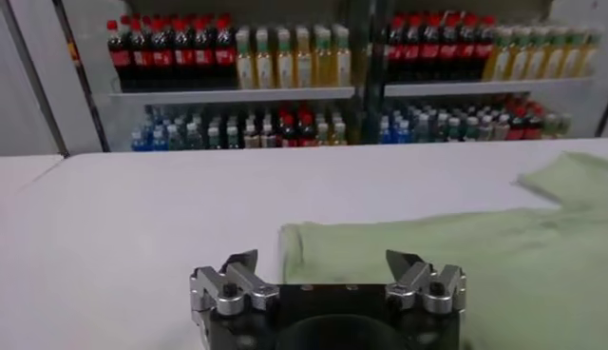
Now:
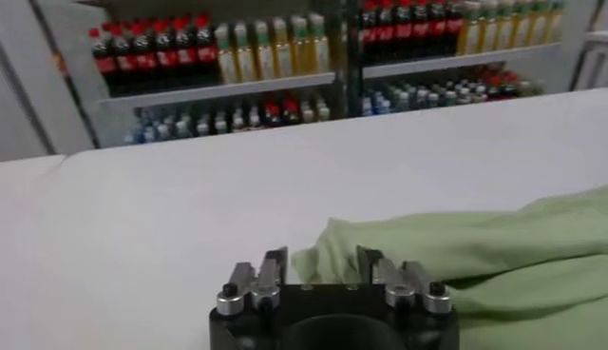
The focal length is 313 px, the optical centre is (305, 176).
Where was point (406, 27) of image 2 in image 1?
[433, 47]
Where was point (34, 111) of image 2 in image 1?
[45, 97]
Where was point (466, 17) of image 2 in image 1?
[496, 43]
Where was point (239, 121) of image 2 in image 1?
[252, 128]
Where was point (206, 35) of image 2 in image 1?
[226, 37]
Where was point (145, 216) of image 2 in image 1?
[138, 242]
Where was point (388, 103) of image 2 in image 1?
[406, 123]
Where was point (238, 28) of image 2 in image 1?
[260, 33]
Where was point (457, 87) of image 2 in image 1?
[479, 114]
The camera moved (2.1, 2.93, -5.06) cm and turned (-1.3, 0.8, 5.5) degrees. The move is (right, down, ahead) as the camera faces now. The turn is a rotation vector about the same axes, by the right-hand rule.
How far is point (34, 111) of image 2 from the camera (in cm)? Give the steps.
Same point in image 1: (45, 97)
Lens distortion: small
Without the rotation = (45, 97) rotated by (1.3, -0.8, -5.5) degrees = (29, 114)
Shift in x = 29 − 34 = -5 px, too small to triangulate
Depth ≈ 167.1 cm
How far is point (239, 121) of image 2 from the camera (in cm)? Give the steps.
Same point in image 1: (252, 128)
Lens distortion: small
Without the rotation = (252, 128) rotated by (1.3, -0.8, -5.5) degrees = (243, 126)
Shift in y = 126 − 121 = 5 px, too small to triangulate
Depth ≈ 124.5 cm
